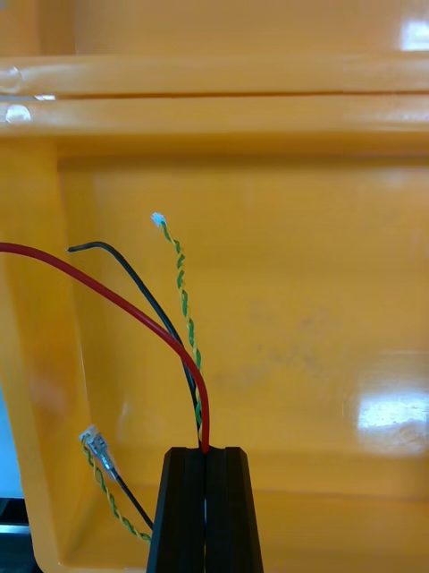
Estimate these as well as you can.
How much distance separates the camera from point (331,88)? -> 14.6 cm
Is point (313,440) at a shallower depth than point (295,281)? Answer yes or no. -> no
Identify the one closer to the camera: point (99,18) or point (404,489). -> point (99,18)
distance from camera to point (294,251)? -> 23.2 cm
Depth to point (402,135), please. -> 15.3 cm
I'm wondering how far point (331,88) is from point (404,489). -> 30.8 cm
